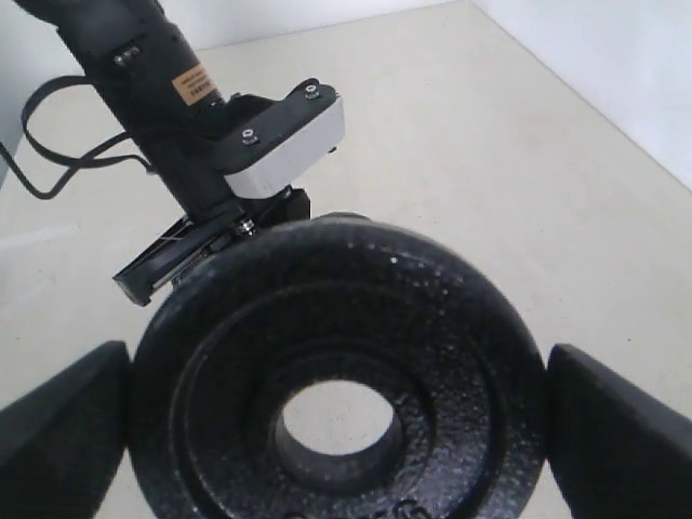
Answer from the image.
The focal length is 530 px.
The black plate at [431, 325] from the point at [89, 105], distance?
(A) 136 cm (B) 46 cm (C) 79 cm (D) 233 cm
C
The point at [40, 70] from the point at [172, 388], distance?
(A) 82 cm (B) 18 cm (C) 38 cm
A
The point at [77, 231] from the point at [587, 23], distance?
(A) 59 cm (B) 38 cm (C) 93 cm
A
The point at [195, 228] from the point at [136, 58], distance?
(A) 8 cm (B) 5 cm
A
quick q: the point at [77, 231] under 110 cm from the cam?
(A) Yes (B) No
A
